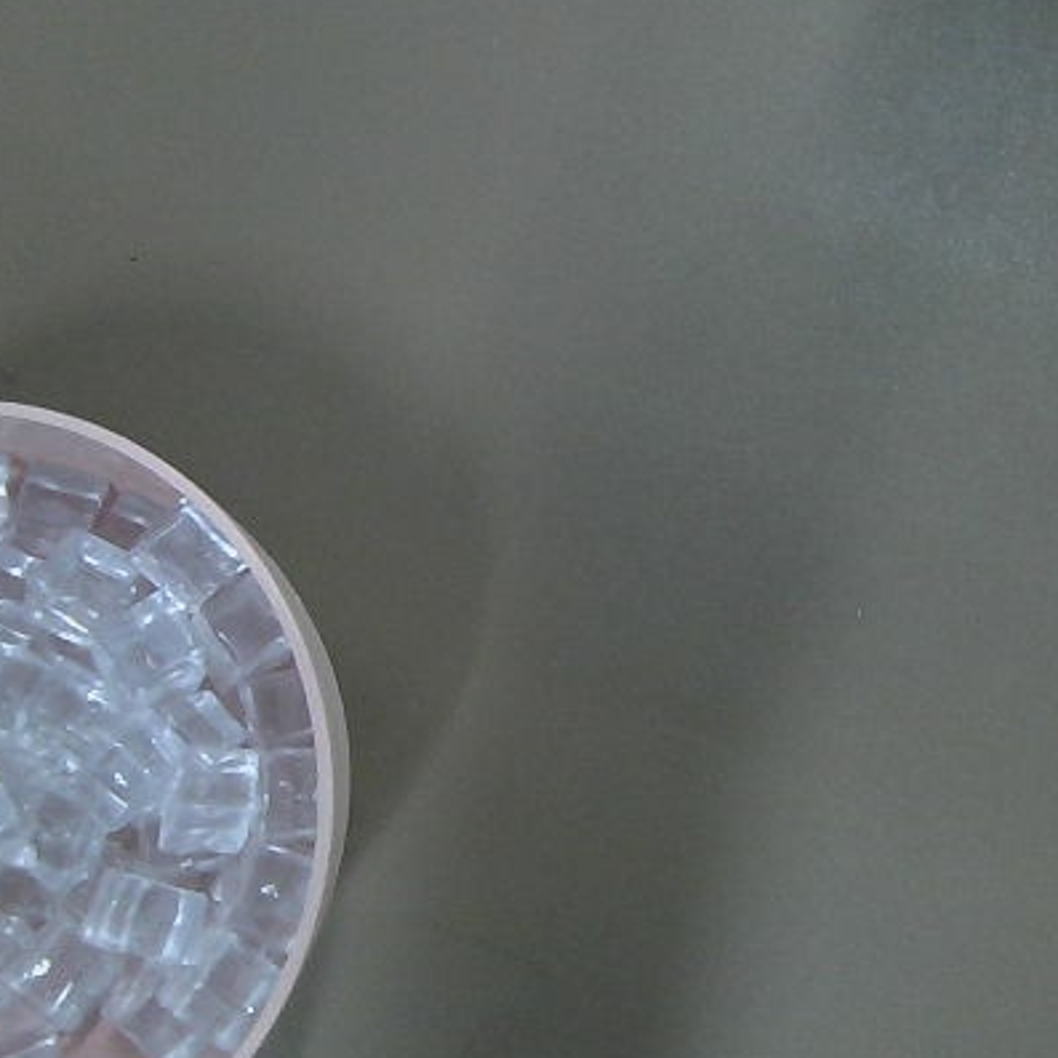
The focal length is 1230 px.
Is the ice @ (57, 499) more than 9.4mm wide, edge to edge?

Yes

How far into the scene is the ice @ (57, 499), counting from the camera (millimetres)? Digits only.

348

